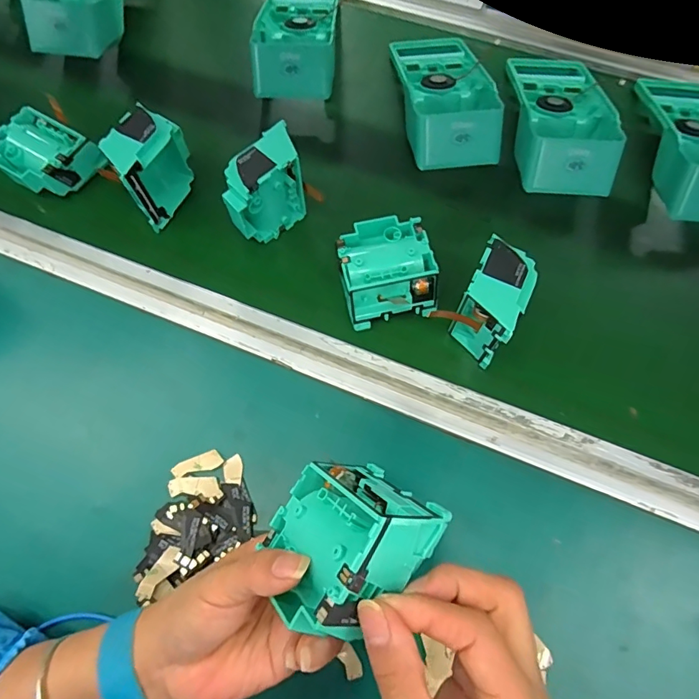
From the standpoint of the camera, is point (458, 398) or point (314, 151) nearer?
point (458, 398)

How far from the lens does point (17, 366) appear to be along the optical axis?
47.2cm

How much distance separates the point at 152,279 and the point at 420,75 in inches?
13.29

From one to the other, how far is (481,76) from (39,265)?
0.452m

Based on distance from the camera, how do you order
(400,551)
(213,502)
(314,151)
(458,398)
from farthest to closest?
1. (314,151)
2. (458,398)
3. (213,502)
4. (400,551)

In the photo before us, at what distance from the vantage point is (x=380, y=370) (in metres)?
0.367

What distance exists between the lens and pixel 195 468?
33.9 cm

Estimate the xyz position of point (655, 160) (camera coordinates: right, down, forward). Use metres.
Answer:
(0.287, -0.177, 0.431)

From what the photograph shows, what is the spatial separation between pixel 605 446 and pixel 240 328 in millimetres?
301

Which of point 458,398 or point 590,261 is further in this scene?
point 590,261

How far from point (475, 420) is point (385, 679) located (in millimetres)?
207

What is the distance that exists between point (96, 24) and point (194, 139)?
0.475ft

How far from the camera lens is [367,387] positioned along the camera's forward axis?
14.40 inches

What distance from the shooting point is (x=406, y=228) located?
15.03 inches

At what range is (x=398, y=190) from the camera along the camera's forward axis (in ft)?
1.504

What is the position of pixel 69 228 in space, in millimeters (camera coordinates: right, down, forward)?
(-277, -120, 455)

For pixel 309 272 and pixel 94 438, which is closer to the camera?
pixel 309 272

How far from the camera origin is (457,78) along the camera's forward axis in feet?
1.529

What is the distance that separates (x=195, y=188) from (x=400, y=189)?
0.199 m

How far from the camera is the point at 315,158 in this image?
0.463 m

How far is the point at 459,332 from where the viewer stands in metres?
0.386

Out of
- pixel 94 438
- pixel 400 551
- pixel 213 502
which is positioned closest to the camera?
pixel 400 551

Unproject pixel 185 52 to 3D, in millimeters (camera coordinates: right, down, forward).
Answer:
(-189, -342, 530)
